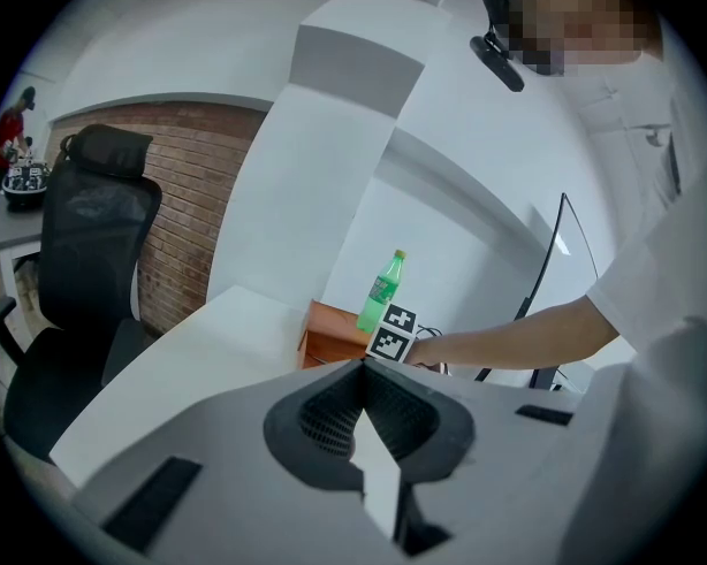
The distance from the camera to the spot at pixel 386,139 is 18 in.
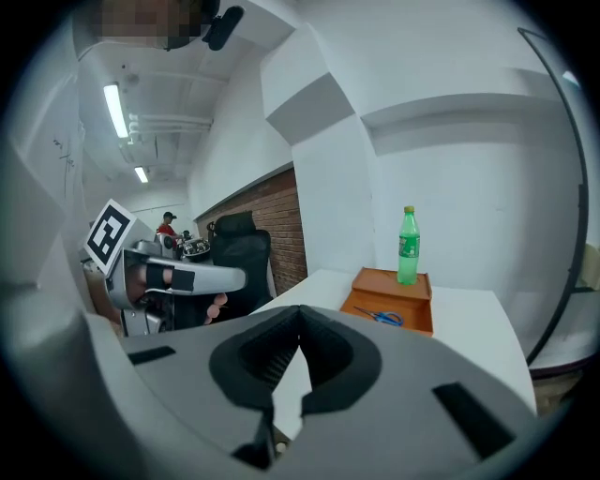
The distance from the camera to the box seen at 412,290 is 13 in.
